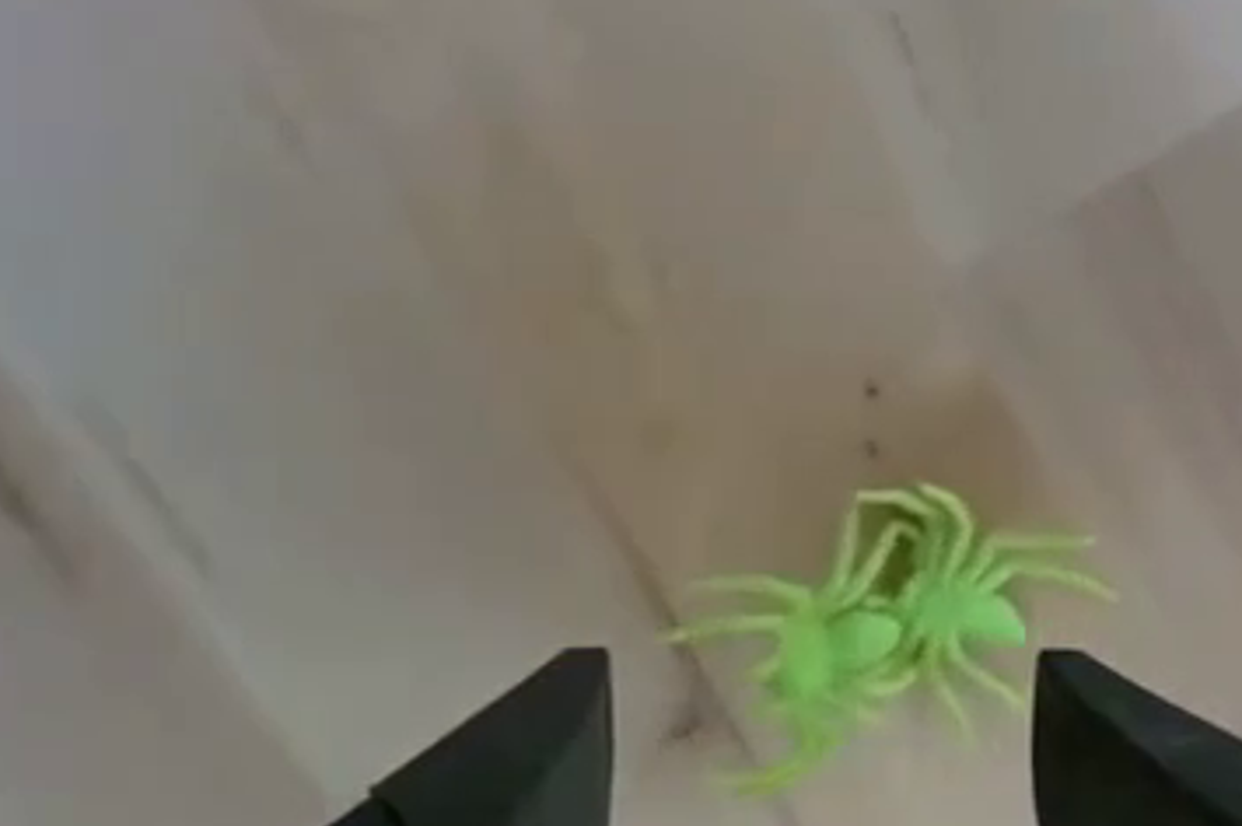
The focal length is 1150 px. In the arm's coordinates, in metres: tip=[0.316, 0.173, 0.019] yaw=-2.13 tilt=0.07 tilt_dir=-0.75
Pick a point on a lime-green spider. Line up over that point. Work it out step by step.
Lime-green spider: pixel (967, 565)
Going straight down, the gripper lands at: (833, 635)
Gap right in the picture ≈ 0.015 m
Gap up in the picture ≈ 0.007 m
Picture right, in the arm's axes = (cos(yaw), sin(yaw)) = (cos(-2.13), sin(-2.13)) = (-0.531, -0.848)
Picture up, in the arm's axes = (-sin(yaw), cos(yaw)) = (0.848, -0.531)
Move = gap right * picture right + gap up * picture up = 0.015 * (-0.531, -0.848) + 0.007 * (0.848, -0.531) = (-0.002, -0.016) m
New position = tip + move = (0.316, 0.173) + (-0.002, -0.016) = (0.314, 0.157) m
Length of the move = sqrt((-0.002)^2 + (-0.016)^2) = 0.016 m
Lined up before the move (within 0.02 m)? 0.016 < 0.02, so yes
